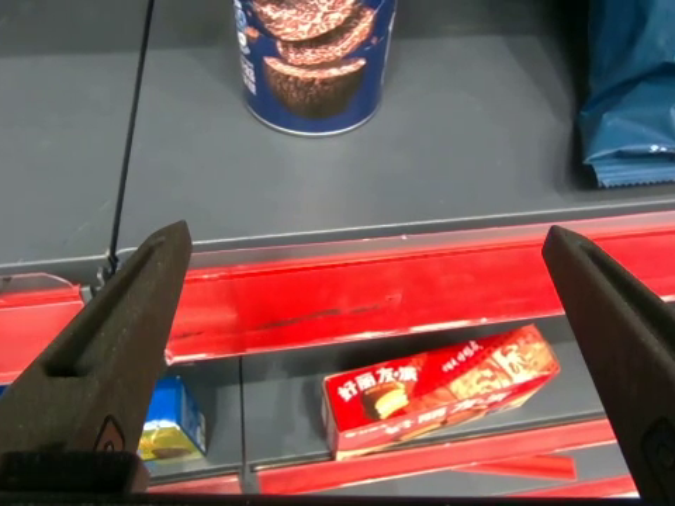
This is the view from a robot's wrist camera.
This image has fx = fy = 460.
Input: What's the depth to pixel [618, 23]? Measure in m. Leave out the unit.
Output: 0.195
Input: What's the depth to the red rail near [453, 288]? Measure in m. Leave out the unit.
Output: 0.191
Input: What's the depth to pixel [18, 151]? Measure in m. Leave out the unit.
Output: 0.200
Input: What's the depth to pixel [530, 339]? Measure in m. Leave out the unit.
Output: 0.483
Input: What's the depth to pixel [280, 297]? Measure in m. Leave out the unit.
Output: 0.179
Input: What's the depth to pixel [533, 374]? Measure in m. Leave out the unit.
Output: 0.468
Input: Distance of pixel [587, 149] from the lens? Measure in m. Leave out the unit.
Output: 0.190
